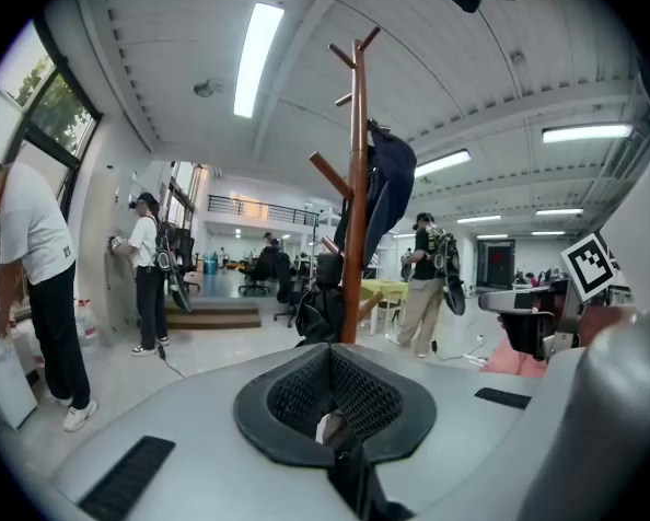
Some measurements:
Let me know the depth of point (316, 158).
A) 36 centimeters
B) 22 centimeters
B)
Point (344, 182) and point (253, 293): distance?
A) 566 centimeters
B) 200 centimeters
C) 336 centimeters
C)
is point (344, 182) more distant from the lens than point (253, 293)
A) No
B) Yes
A)
